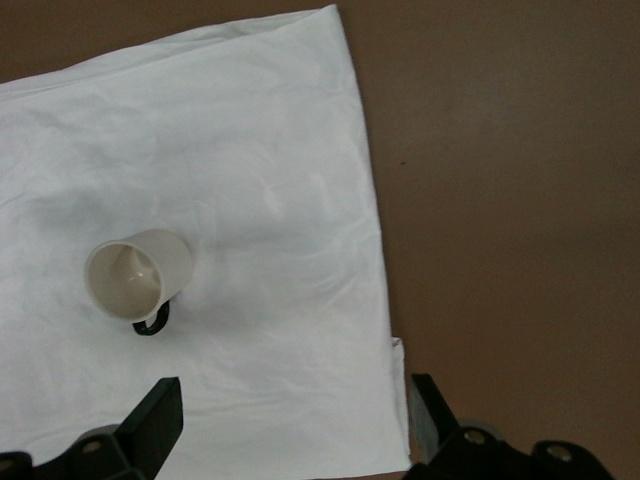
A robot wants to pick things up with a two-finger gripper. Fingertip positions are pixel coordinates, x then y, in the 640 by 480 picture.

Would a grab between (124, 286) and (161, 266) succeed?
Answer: No

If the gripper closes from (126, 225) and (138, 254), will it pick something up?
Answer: Yes

